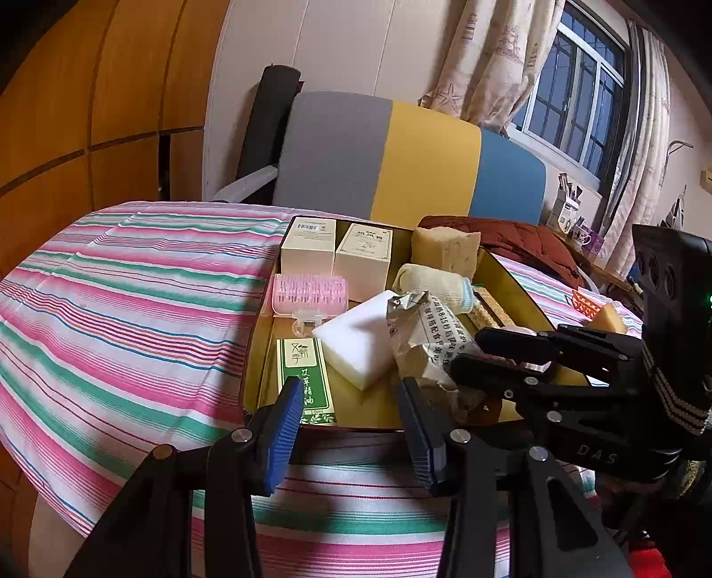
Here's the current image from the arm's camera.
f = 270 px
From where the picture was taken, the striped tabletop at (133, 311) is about 0.207 meters away.
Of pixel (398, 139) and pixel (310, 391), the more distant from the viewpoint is pixel (398, 139).
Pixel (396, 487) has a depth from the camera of 0.137 meters.
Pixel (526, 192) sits 0.920 meters from the camera.
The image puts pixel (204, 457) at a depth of 0.069 meters.
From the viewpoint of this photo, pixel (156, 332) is 0.197 meters away.
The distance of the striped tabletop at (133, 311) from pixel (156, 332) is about 0.047 meters.
